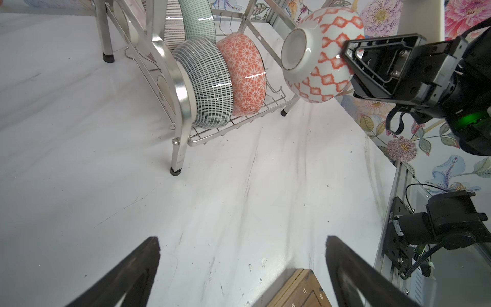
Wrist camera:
**Question:** Estimate the sideways and vertical offset of the dish rack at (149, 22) from the gripper's line of sight. Report lengths in cm.
**Answer:** 7.9 centimeters to the left and 11.3 centimeters up

**Question:** is it lined up with the orange floral bowl at (237, 48) within 5 centimeters or not
**Answer:** nope

**Question:** What is the current distance between the fingertips and the grey grid bowl at (197, 53)? Report lengths in cm.
**Answer:** 18.2 centimeters

**Question:** Along the tool's pointing axis, how far past the tip is the orange floral bowl at (237, 48)? Report lengths in cm.
**Answer:** 19.2 centimeters

